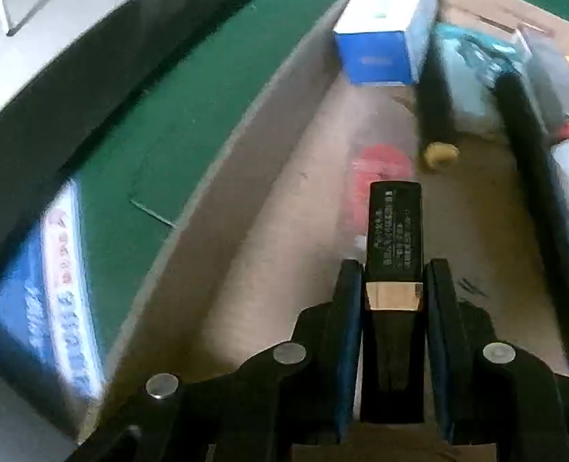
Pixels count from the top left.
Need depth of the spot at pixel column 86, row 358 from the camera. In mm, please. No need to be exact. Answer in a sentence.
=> It's roughly 123 millimetres from the lens.
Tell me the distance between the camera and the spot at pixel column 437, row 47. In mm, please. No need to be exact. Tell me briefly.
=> Close to 183 millimetres.
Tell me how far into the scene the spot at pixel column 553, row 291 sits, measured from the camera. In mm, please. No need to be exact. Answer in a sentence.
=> I'd say 138 millimetres.
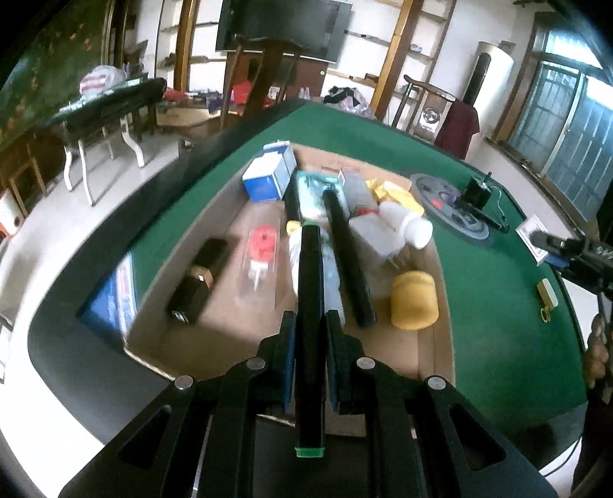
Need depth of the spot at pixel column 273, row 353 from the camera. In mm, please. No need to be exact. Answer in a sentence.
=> It's roughly 87 millimetres from the lens.
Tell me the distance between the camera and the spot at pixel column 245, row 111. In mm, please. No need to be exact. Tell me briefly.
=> Close to 848 millimetres.
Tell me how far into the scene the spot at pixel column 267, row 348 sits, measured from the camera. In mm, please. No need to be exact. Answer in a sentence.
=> I'd say 90 millimetres.
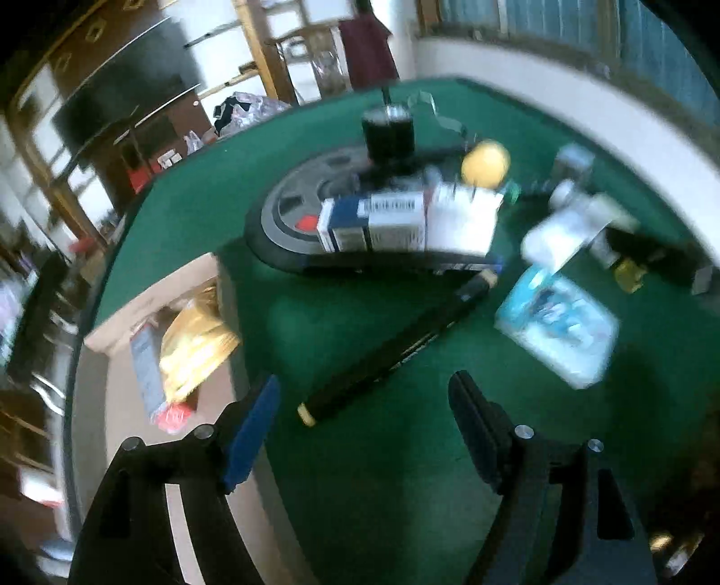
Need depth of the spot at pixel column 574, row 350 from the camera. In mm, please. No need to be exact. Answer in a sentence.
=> It's roughly 127 millimetres from the lens.
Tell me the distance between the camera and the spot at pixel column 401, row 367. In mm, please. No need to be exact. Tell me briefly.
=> Close to 159 millimetres.
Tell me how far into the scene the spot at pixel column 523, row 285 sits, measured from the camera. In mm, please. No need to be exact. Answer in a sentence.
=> I'd say 150 millimetres.
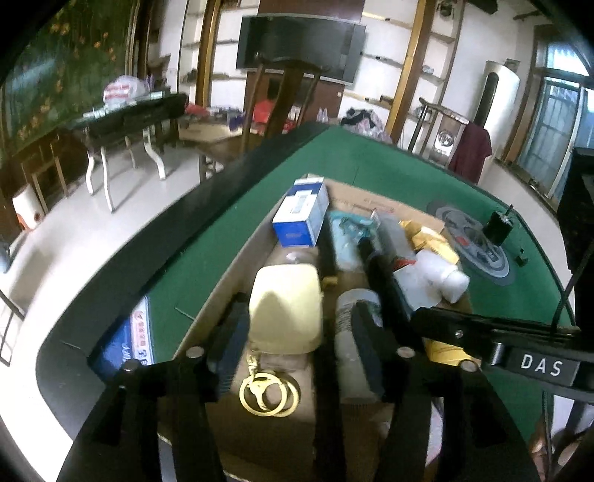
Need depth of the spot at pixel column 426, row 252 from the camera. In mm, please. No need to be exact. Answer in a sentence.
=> It's roughly 203 millimetres from the lens.
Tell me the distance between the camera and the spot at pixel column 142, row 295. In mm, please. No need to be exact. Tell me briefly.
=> Close to 152 millimetres.
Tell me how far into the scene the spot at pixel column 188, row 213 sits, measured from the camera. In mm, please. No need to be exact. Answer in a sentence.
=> I'd say 232 millimetres.
